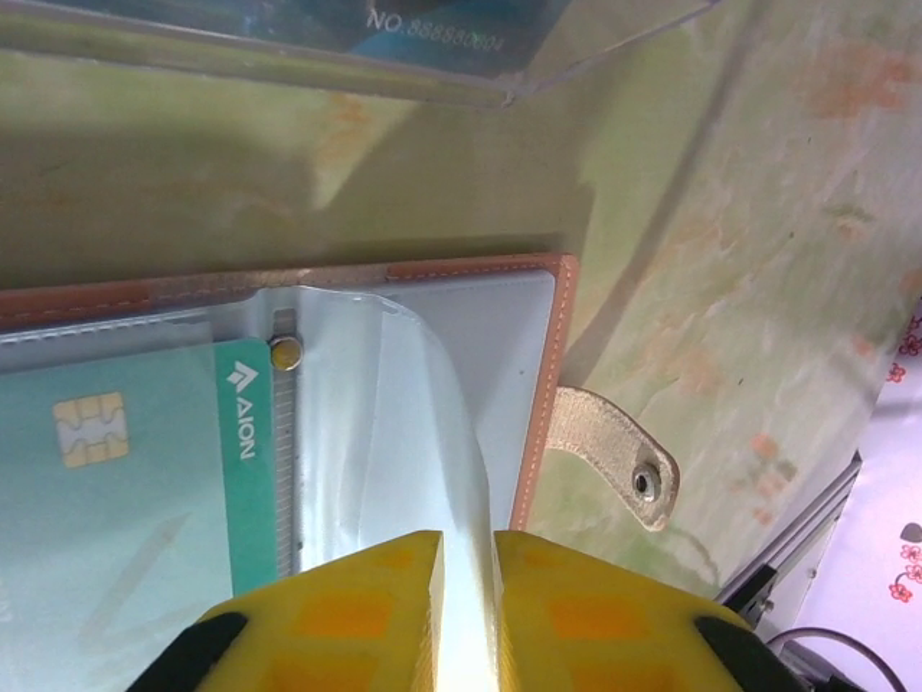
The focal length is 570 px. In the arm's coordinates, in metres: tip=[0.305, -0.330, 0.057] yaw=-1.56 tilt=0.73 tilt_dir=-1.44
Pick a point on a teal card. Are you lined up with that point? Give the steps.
Teal card: pixel (139, 479)
Where the gripper would land, going straight down: (380, 451)
Gap right in the image ~ -0.041 m
Gap up in the image ~ 0.010 m (measured parallel to the ground, though from here the point appears below the landing spot)
Image right, in the arm's axes = (cos(yaw), sin(yaw)) = (cos(-1.56), sin(-1.56)) = (0.011, -1.000)
Image up, in the arm's axes = (-sin(yaw), cos(yaw)) = (1.000, 0.011)
Move = gap right * image right + gap up * image up = -0.041 * (0.011, -1.000) + 0.010 * (1.000, 0.011) = (0.010, 0.041) m
Target = tip + move = (0.305, -0.330) + (0.010, 0.041) = (0.315, -0.289) m
Distance to move = sqrt(0.010**2 + 0.041**2) = 0.042 m
Lined up (within 0.02 m)? 0.042 >= 0.02, so no
